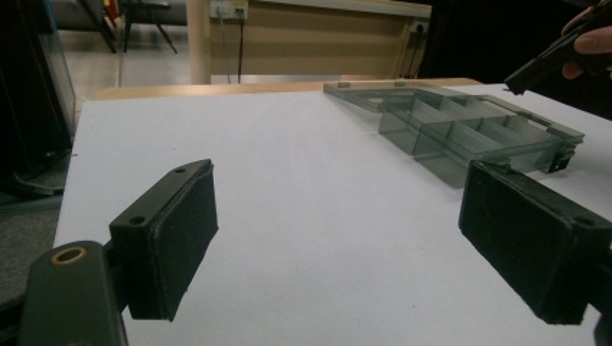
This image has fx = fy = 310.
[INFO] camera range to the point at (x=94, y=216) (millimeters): 213
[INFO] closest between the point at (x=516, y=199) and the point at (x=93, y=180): point at (x=516, y=199)
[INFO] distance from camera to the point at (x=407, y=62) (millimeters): 1674
